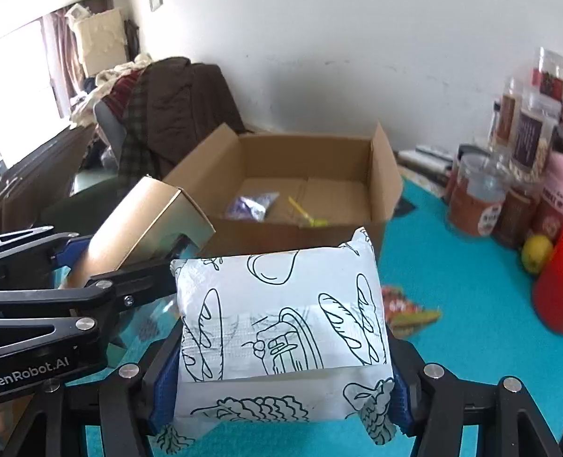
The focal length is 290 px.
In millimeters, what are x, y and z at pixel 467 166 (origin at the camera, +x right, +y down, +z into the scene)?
(250, -85, 325)

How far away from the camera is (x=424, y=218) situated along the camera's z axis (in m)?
0.414

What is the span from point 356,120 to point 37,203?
1.063 m

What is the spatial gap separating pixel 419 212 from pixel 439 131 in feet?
0.771

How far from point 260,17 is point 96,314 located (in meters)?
1.028

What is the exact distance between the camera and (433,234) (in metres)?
0.384

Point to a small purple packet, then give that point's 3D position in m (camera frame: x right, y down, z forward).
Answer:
[251,206], at (-0.043, -0.031, 0.408)

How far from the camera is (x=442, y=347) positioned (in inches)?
9.71

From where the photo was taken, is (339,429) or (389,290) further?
(389,290)

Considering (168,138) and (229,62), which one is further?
(229,62)

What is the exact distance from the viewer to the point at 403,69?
523 mm

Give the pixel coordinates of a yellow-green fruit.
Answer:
(536, 253)

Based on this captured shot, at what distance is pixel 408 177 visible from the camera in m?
0.521

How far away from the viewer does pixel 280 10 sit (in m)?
0.708

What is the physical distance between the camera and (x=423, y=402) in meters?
0.061

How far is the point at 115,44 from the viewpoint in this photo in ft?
6.756

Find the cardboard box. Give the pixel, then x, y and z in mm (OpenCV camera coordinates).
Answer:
(302, 192), at (36, -61, 486)

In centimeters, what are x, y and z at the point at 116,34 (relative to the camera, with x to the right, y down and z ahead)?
(-160.9, -191.0, 200.2)

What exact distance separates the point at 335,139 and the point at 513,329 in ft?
1.283

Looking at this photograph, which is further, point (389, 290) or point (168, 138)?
point (168, 138)

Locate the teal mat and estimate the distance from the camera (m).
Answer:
[476,337], 0.247 m
